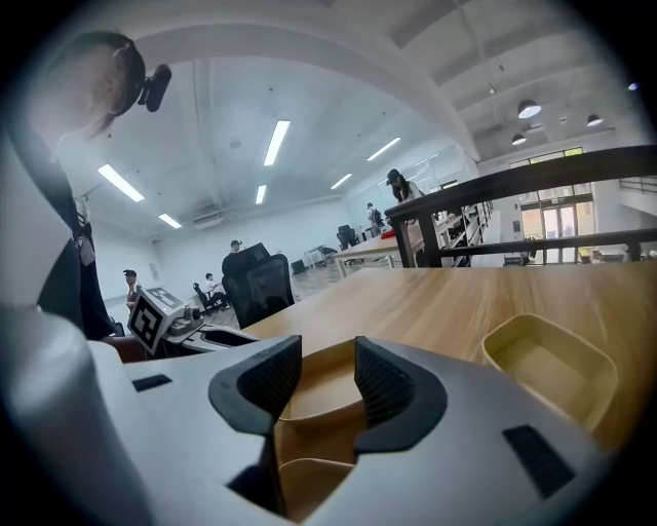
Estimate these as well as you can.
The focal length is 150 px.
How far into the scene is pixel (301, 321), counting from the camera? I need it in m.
0.49 m.
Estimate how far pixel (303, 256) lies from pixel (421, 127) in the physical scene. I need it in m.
5.85 m.
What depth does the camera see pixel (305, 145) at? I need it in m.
3.64 m.
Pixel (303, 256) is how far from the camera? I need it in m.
5.85 m.
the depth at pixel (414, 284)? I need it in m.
0.46 m.
